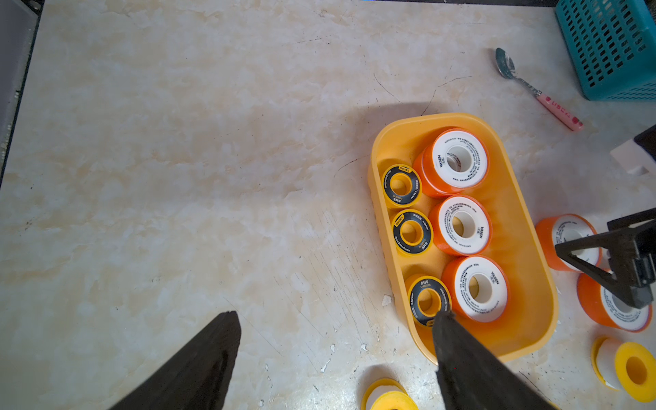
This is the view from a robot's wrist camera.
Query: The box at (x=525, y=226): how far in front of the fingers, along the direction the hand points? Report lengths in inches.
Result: 5.7 inches
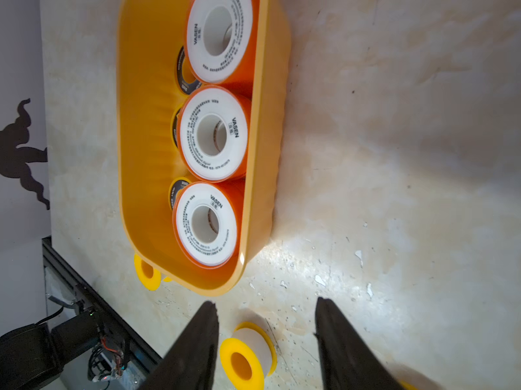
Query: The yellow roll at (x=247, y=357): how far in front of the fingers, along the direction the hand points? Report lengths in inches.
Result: 2.5 inches
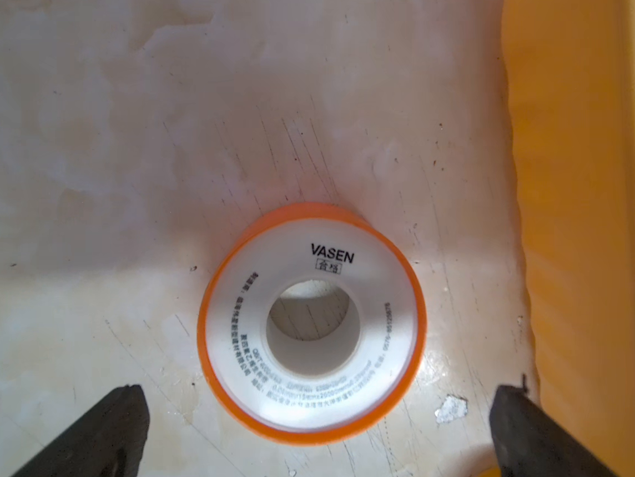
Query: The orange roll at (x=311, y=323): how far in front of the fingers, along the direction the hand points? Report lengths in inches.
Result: 1.7 inches
